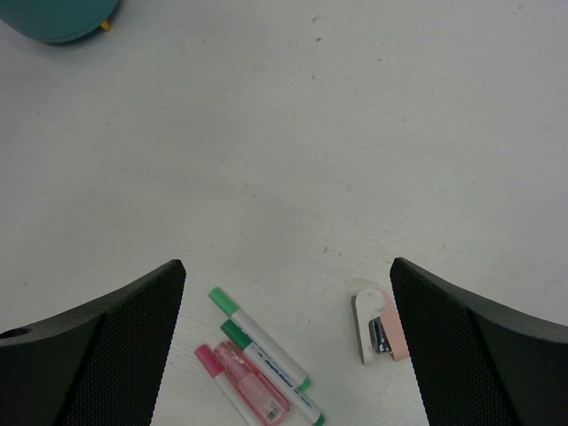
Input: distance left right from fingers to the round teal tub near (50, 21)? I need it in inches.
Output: Roughly 9.9 inches to the left for the round teal tub near (50, 21).
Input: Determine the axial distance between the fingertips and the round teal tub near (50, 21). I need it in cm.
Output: The round teal tub near (50, 21) is 30.8 centimeters ahead.
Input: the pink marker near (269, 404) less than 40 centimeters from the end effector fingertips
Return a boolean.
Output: true
